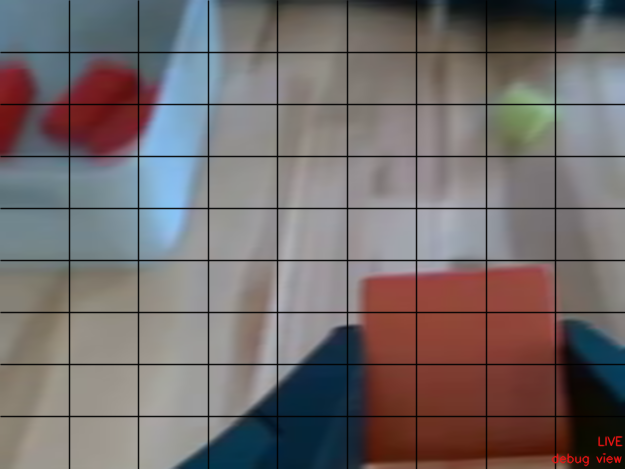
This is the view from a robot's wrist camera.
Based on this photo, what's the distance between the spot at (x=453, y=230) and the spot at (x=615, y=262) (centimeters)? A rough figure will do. 9
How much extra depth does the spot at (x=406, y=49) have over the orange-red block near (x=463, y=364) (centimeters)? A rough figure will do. 35
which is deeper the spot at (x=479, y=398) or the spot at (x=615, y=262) spot at (x=615, y=262)
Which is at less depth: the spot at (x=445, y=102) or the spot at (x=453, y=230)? spot at (x=453, y=230)
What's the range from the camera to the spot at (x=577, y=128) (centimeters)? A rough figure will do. 39
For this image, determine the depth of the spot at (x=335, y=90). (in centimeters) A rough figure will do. 43
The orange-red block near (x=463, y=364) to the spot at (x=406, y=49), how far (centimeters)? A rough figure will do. 38
